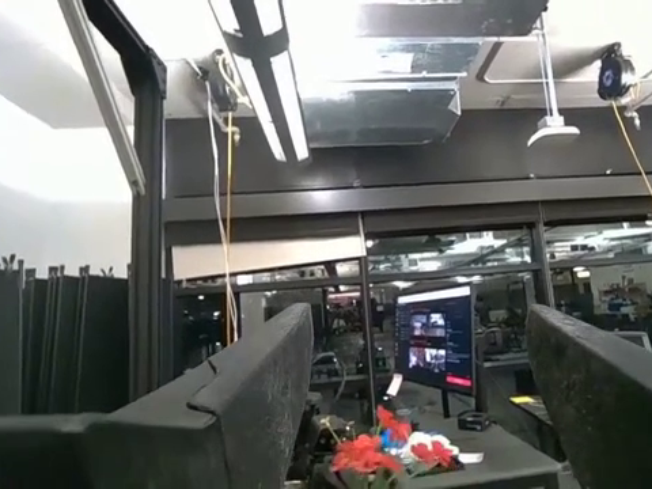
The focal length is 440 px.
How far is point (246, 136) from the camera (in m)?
3.593
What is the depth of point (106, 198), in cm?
290.1
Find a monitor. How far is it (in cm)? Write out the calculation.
Pixel: (435, 360)
Endpoints: (433, 290), (435, 385)
Span in the image = sqrt((435 - 433)^2 + (385 - 290)^2) = 95 px
Actual span: about 30.0 cm
Depth = focal length * actual span / span in the image = 440 * 30.0 / 95 = 138.9 cm
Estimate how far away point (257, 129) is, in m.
3.606
